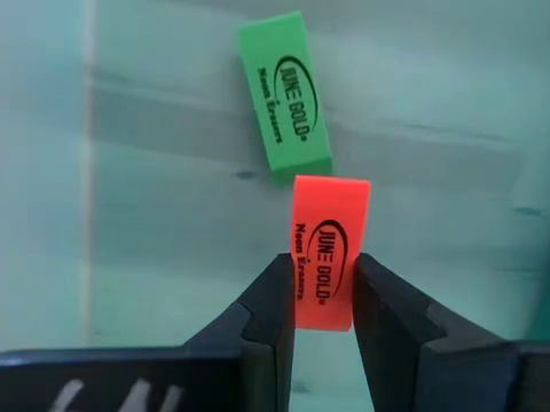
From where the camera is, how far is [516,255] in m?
0.13

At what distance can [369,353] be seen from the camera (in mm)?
85

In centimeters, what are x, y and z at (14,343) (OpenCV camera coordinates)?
(-9.6, 5.1, 13.9)

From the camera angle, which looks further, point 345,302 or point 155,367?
point 345,302

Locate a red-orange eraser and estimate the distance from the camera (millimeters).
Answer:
[331,247], 96 millimeters

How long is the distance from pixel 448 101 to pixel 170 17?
0.09 metres

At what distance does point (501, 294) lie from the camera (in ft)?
0.44

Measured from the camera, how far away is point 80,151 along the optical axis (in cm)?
12.2

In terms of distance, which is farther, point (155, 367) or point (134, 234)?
point (134, 234)

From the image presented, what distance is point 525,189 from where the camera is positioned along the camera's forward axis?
12.5 centimetres

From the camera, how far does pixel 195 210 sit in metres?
0.13

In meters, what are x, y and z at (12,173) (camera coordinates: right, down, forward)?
(-0.085, -0.011, 0.123)

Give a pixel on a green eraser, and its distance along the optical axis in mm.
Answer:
(284, 94), 111 mm

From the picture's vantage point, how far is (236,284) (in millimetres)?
135

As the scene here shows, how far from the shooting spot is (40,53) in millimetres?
114

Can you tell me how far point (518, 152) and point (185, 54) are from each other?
114 millimetres

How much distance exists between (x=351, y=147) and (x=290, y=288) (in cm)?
6.0

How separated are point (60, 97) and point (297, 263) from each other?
3.53 inches

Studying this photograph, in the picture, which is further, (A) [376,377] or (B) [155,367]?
(A) [376,377]
